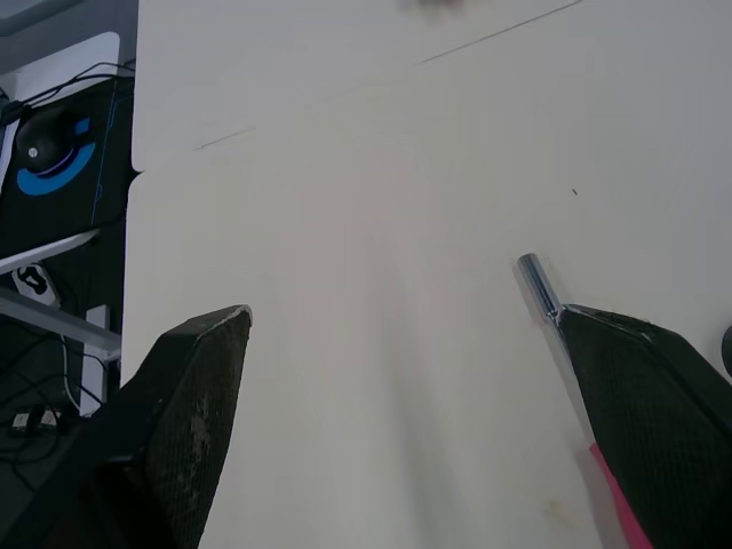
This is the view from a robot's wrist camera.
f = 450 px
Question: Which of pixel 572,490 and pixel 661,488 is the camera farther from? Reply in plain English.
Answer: It's pixel 572,490.

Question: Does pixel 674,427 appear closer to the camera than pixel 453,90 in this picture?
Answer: yes

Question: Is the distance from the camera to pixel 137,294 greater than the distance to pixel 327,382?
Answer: yes

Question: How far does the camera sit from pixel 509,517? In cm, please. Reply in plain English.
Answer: 18.5 cm from the camera.

